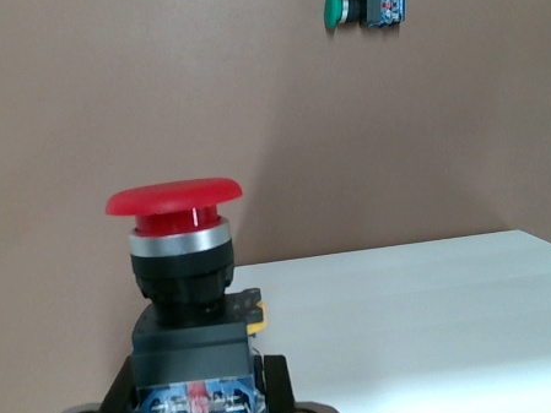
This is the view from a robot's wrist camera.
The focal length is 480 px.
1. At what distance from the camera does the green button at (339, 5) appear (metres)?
0.496 meters
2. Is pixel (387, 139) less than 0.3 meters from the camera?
No
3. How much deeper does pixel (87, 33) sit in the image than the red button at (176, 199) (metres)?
0.379 meters
